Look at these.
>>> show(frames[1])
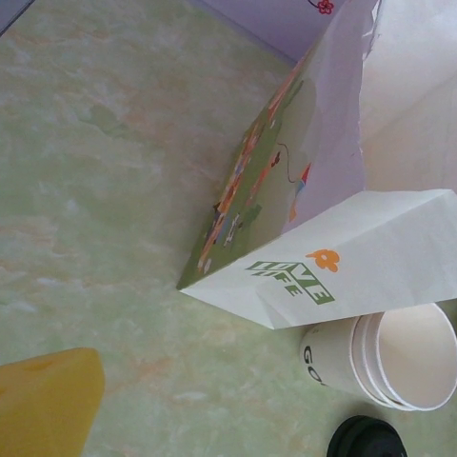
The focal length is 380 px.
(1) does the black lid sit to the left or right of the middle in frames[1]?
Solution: right
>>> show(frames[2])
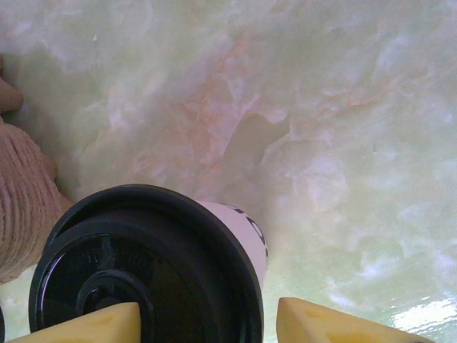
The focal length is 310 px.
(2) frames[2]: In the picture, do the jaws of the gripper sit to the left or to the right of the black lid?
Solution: right
